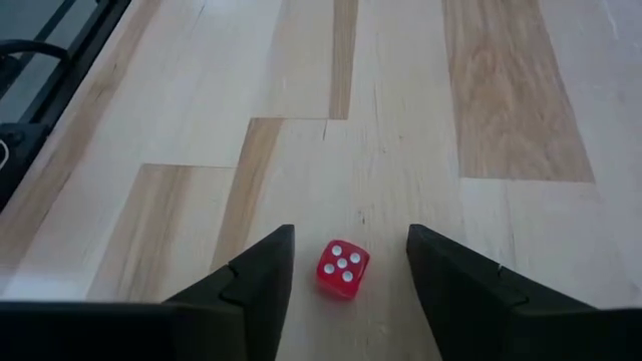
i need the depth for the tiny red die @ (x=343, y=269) 10.3 cm
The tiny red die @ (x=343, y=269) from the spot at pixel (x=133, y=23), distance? 18.8 cm
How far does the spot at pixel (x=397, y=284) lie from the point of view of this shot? 10.6 cm
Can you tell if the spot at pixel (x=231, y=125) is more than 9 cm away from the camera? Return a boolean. true
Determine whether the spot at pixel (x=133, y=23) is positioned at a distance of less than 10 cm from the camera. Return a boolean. false
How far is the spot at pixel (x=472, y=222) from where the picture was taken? 11.2 cm
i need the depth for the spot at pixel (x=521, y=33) 14.8 cm
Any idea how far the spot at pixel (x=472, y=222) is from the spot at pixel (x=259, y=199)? 7.8 cm
